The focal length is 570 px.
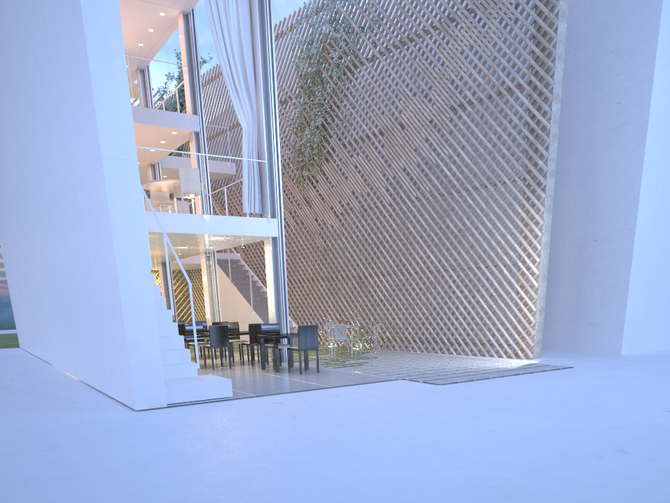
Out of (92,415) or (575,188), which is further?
(575,188)

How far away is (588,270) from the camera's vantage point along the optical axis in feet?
21.2

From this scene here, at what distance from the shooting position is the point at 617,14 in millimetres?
6601

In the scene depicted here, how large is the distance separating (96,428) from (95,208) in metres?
1.39

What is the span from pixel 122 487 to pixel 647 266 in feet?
19.3

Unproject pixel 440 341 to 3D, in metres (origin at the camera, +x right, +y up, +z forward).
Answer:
(1.21, -0.97, 6.67)

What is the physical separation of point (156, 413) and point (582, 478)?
2454 millimetres

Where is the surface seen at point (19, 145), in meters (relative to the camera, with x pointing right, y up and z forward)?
(-3.02, 0.93, 6.33)

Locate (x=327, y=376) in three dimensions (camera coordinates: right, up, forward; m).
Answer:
(-0.07, -0.99, 4.84)

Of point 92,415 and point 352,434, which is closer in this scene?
point 352,434

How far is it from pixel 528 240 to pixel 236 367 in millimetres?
3096

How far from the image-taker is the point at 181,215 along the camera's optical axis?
5.68 meters

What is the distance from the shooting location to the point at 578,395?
3.58 metres

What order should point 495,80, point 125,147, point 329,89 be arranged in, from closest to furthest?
point 125,147, point 495,80, point 329,89

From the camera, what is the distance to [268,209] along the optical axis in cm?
614

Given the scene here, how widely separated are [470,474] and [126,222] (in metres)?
2.49

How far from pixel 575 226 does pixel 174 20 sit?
5.15m

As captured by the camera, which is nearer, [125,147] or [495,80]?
[125,147]

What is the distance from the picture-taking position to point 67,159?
4.35 m

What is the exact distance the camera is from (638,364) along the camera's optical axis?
5151 mm

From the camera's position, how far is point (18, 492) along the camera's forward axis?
1882 millimetres

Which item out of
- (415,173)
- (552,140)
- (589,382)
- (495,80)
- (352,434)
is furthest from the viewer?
(415,173)

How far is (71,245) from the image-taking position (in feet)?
15.2
